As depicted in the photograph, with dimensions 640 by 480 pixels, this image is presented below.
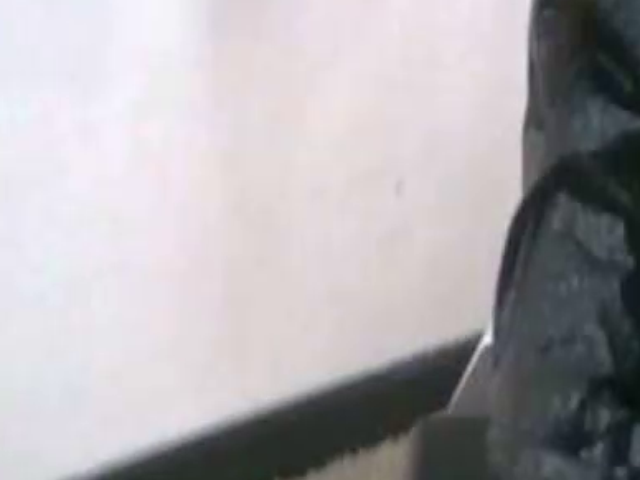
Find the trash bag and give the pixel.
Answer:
(599, 353)

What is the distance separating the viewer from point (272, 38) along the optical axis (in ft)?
1.63

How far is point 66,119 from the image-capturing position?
19.53 inches

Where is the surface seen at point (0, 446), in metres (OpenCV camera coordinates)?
(-0.211, 0.106, 0.576)

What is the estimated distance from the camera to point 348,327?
1.976ft

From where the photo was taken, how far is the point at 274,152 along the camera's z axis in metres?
0.53

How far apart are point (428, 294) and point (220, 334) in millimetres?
153

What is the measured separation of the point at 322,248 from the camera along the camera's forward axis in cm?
56.9

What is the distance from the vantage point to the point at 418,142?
54.8 cm

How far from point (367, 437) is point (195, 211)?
0.19 metres

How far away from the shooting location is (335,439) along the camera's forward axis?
62.3 centimetres

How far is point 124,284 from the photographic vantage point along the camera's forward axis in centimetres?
54.9

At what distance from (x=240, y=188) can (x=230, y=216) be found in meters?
0.02

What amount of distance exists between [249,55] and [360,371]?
21.0 centimetres

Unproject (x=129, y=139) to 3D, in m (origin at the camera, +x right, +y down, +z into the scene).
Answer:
(-0.109, -0.043, 0.508)
